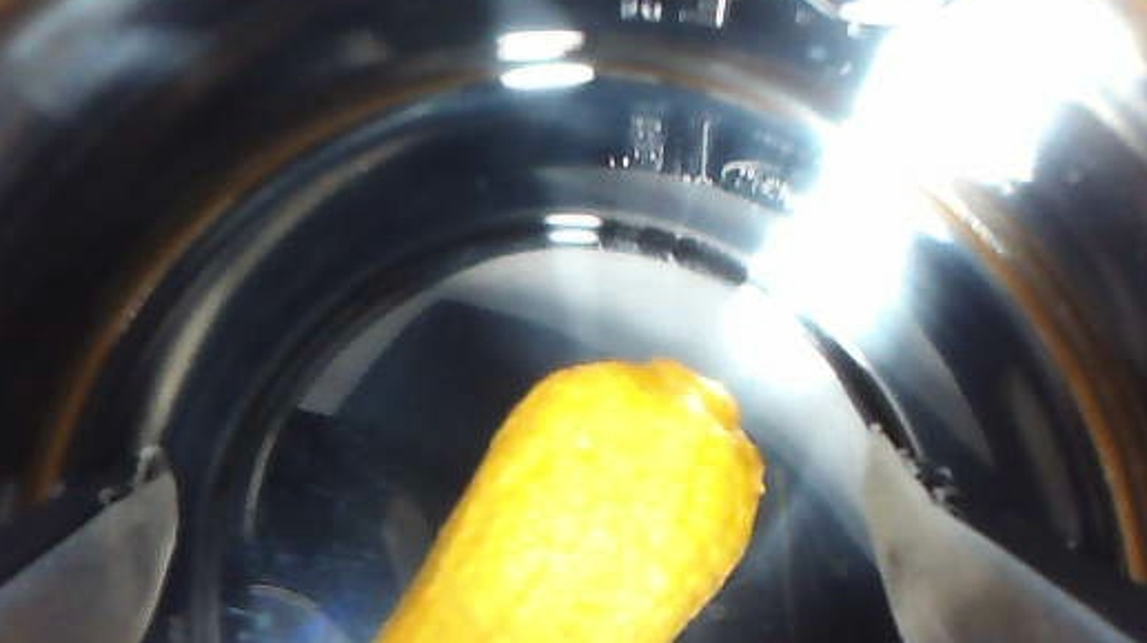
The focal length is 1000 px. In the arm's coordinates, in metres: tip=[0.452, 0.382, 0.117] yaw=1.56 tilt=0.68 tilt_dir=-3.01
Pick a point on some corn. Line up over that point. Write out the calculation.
Corn: pixel (606, 511)
Where the gripper would land: (527, 478)
Error right in the image ~ 0.010 m
Error up in the image ~ -0.005 m
Image right, in the arm's axes = (cos(yaw), sin(yaw)) = (cos(1.56), sin(1.56)) = (0.011, 1.000)
Image up, in the arm's axes = (-sin(yaw), cos(yaw)) = (-1.000, 0.011)
Move = error right * image right + error up * image up = 0.010 * (0.011, 1.000) + (-0.005) * (-1.000, 0.011) = (0.005, 0.010) m
Goal = tip + move = (0.452, 0.382) + (0.005, 0.010) = (0.457, 0.392) m
Length of the move = sqrt(0.005**2 + 0.010**2) = 0.011 m
Lined up before moving (within 0.02 m)? 0.011 < 0.02, so yes
